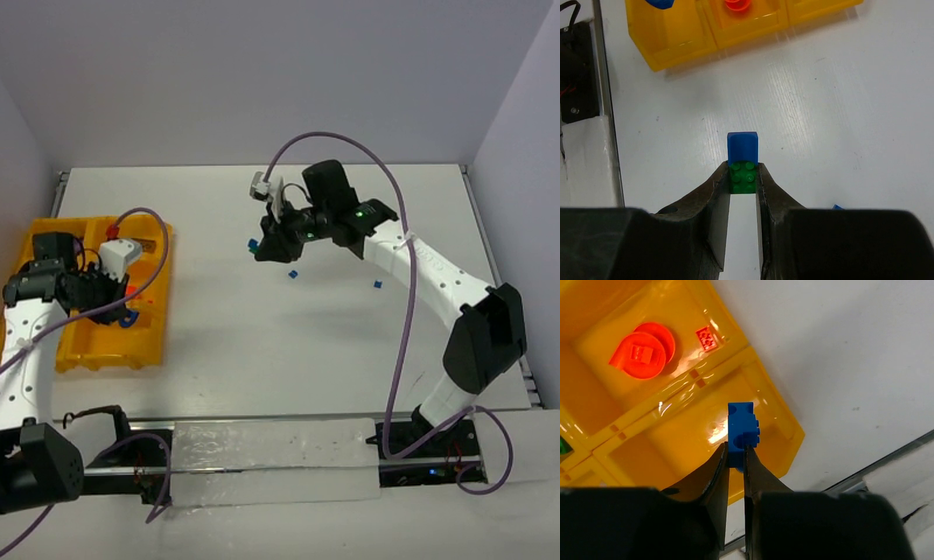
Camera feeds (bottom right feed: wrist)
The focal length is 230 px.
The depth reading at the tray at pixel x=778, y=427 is 247 millimetres.
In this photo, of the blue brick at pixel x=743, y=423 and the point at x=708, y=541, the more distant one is the blue brick at pixel x=743, y=423.
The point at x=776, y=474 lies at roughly 220 millimetres from the camera.
